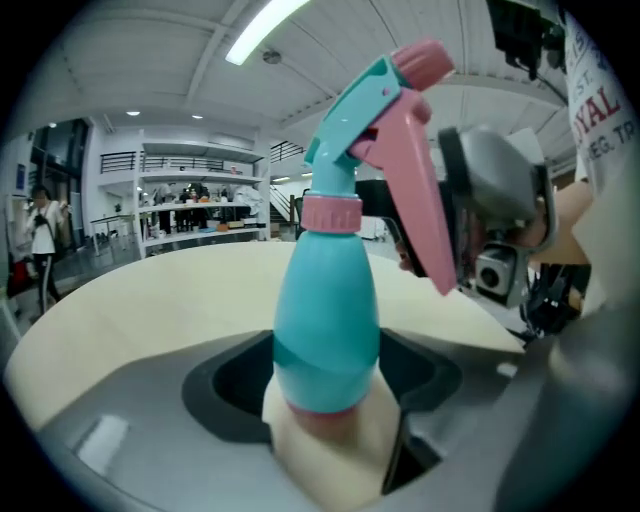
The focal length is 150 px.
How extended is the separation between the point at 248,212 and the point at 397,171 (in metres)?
2.580

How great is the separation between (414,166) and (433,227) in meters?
0.041

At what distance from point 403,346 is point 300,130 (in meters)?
4.100

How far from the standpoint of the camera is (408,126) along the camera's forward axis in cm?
7.7

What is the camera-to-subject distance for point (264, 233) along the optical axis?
262.5cm

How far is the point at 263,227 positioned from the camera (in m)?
2.458

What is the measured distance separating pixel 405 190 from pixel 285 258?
429 mm

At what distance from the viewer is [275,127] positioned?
248.8cm

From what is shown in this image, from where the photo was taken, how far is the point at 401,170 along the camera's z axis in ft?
0.266

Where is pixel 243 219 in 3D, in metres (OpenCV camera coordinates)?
(-1.237, -0.579, 2.173)

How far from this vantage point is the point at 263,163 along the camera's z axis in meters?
2.332

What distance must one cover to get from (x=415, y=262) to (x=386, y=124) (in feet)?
0.362

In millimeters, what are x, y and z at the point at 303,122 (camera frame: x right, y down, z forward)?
(-397, -2803, 2530)

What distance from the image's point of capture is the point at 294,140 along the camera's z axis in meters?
3.026

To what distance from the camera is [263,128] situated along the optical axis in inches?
91.25

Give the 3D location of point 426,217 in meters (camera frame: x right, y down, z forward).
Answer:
(0.064, -0.024, 0.081)

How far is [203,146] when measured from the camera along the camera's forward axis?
1.425 m
